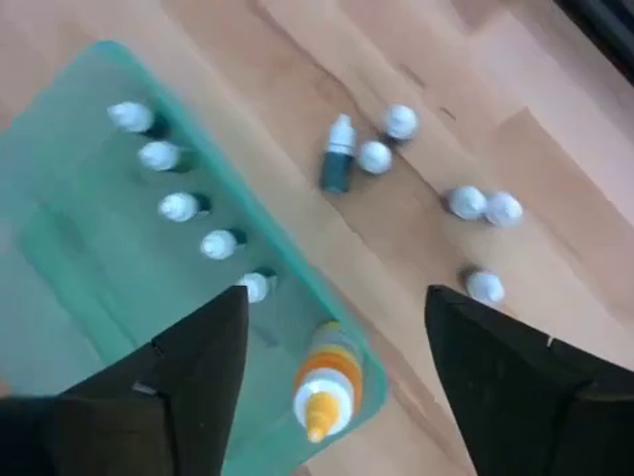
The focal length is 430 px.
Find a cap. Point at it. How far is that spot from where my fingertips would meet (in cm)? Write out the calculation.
Where the fingertips would meet: pixel (346, 308), depth ≈ 10.9 cm
Cap: pixel (502, 213), depth ≈ 23.1 cm
Ahead = object depth − fingertip depth = 23.1 − 10.9 = 12.2 cm
Right of the fingertips ≈ 9.6 cm
Down from the fingertips ≈ -3.0 cm
Straight-line distance = √(ahead² + right² + down²) = √(12.2² + 9.6² + (-3.0)²) = 15.8 cm
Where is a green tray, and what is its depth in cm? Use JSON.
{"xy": [65, 273], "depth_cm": 32.0}
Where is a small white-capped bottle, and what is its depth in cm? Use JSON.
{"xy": [182, 205], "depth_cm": 26.1}
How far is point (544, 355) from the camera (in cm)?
7.1
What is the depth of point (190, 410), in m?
0.064
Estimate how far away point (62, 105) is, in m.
0.313
